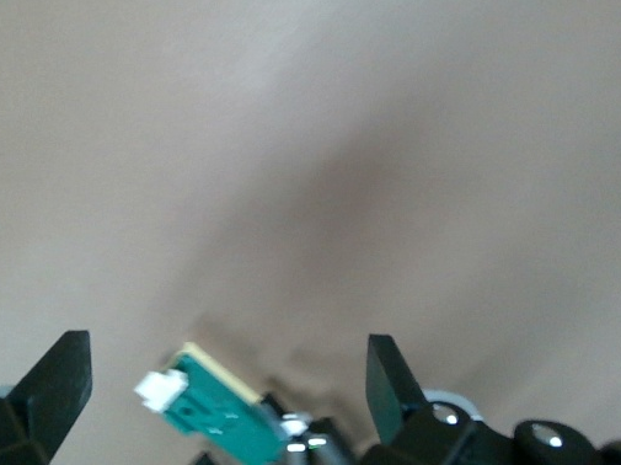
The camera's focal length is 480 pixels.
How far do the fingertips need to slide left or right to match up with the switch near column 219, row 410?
25 millimeters to the left

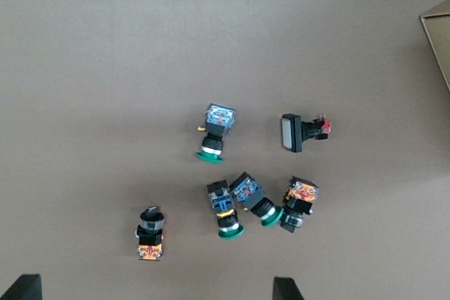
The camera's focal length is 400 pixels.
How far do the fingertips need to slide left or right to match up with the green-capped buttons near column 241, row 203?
93 millimeters to the right

